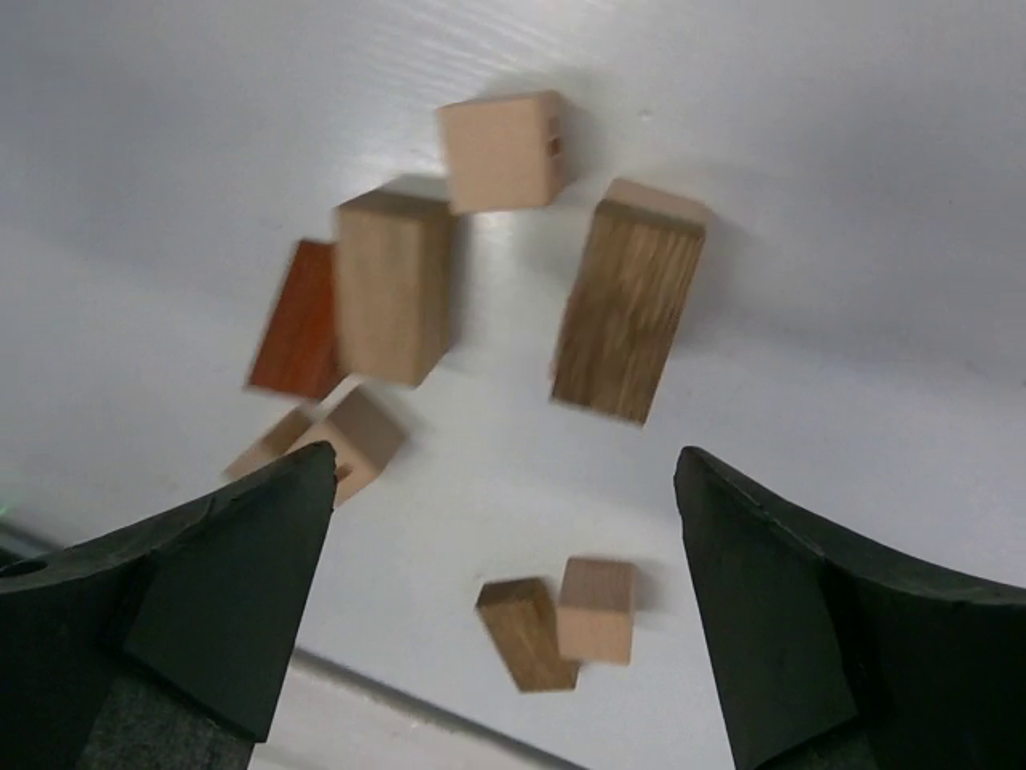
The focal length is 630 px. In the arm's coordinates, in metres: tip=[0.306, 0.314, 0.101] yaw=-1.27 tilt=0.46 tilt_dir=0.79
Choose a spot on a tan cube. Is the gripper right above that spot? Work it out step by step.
Tan cube: pixel (504, 143)
Going straight down, the gripper lands at: (543, 376)
Gap right in the picture ≈ -0.014 m
Gap up in the picture ≈ 0.063 m
Picture right, in the arm's axes = (cos(yaw), sin(yaw)) = (cos(-1.27), sin(-1.27)) = (0.296, -0.955)
Picture up, in the arm's axes = (-sin(yaw), cos(yaw)) = (0.955, 0.296)
Move = gap right × picture right + gap up × picture up = -0.014 × (0.296, -0.955) + 0.063 × (0.955, 0.296) = (0.056, 0.032) m
Target = tip + move = (0.306, 0.314) + (0.056, 0.032) = (0.362, 0.346) m
Length of the move = √(0.056² + 0.032²) = 0.064 m
Lined up (within 0.02 m)? 0.064 ≥ 0.02, so no
